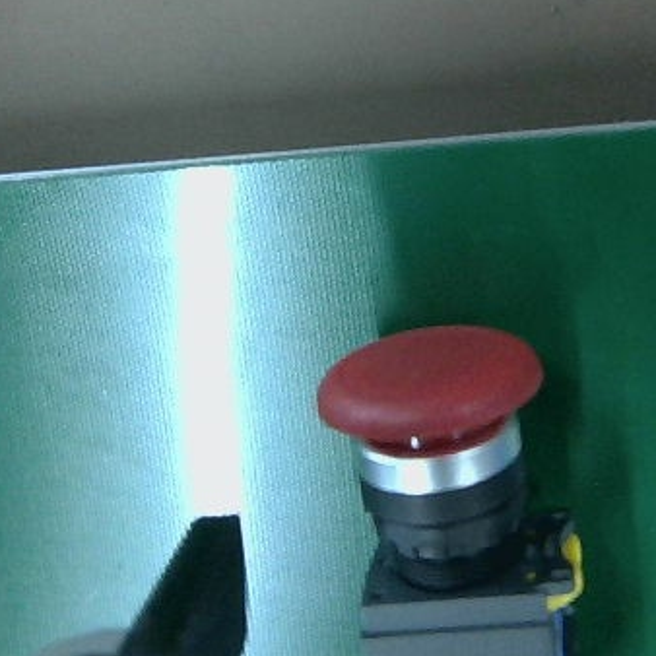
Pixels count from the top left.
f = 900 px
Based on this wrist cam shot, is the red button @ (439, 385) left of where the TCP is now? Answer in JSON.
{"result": true}
